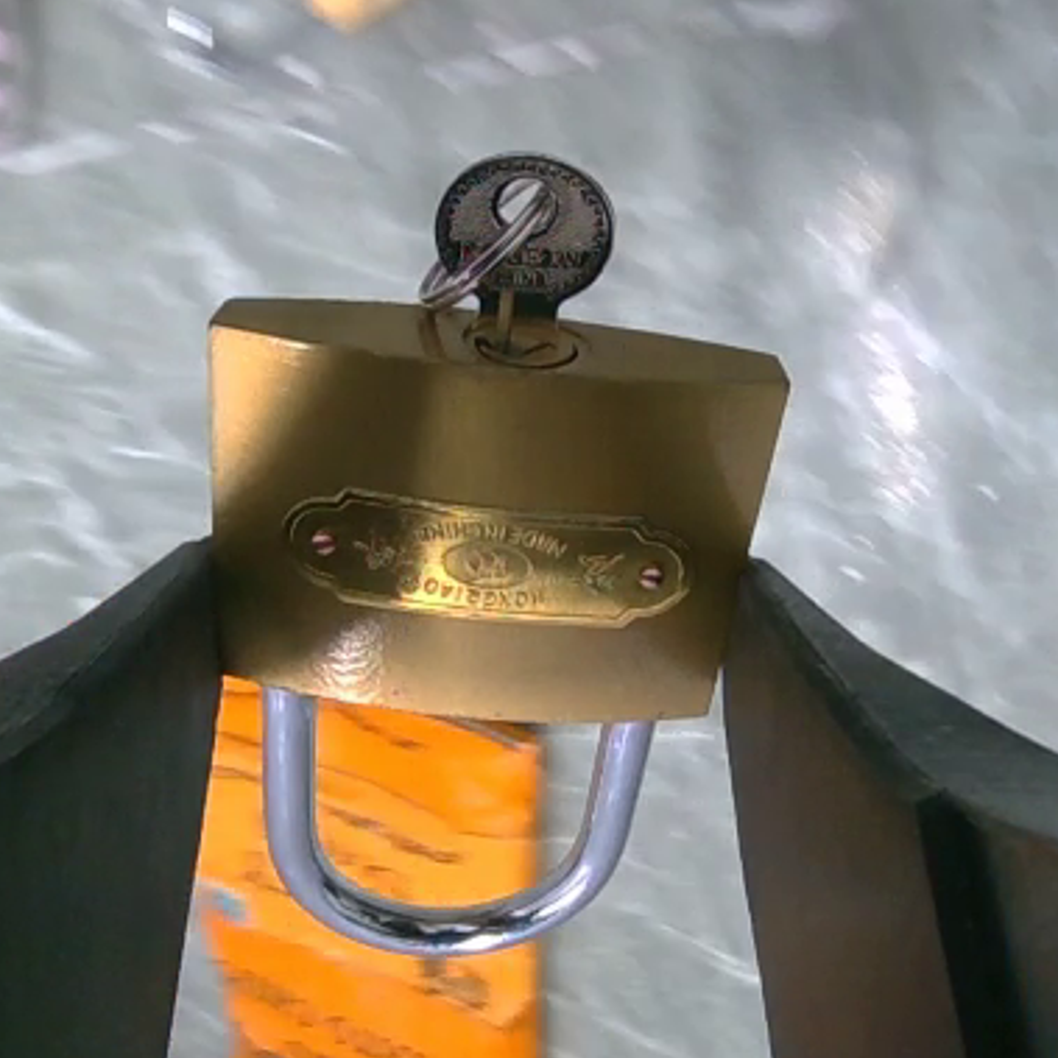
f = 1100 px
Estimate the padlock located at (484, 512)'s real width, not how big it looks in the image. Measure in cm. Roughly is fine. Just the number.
7
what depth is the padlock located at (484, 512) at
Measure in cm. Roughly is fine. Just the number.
13
